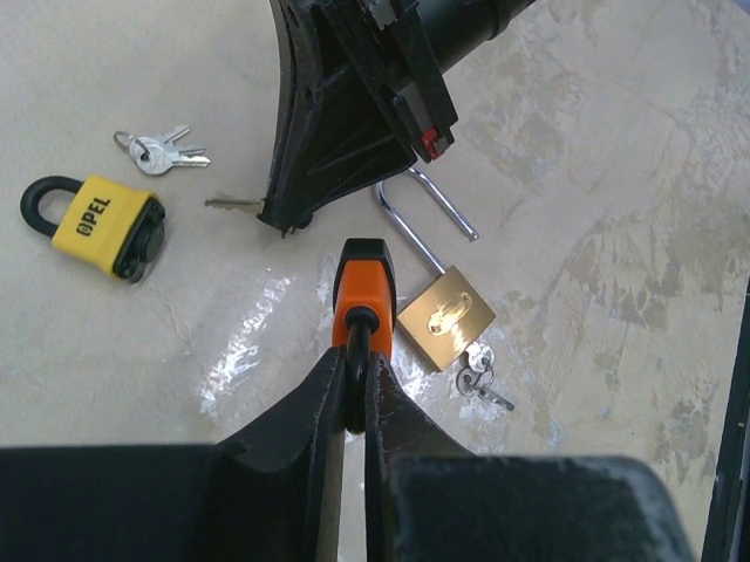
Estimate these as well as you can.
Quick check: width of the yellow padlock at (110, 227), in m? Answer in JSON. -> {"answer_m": 0.042}
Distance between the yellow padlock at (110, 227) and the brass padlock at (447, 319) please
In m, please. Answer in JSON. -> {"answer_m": 0.195}
